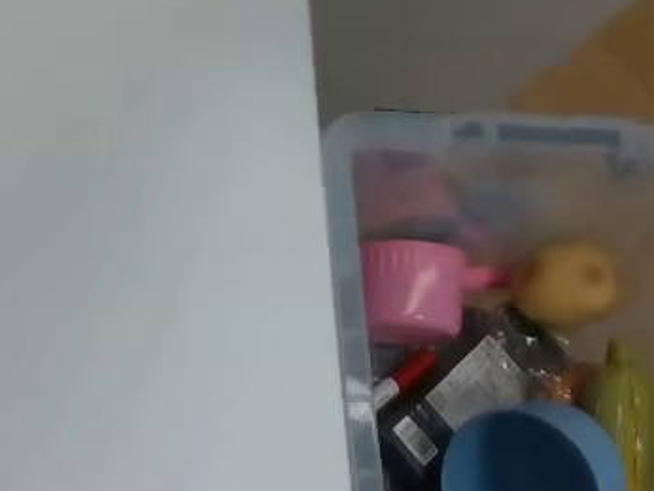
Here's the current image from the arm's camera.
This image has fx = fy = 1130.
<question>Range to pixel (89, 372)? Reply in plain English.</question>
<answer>Around 479 mm.</answer>
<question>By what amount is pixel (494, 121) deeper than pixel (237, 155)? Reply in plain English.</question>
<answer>155 mm more distance.</answer>
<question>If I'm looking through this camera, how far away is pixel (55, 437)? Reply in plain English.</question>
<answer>467 mm or so.</answer>
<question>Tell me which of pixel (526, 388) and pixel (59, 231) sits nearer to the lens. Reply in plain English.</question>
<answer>Pixel (59, 231) is nearer the lens.</answer>
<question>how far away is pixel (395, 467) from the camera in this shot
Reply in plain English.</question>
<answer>That's 883 mm.</answer>
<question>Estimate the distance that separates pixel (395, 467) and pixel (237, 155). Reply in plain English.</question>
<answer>The distance is about 423 mm.</answer>
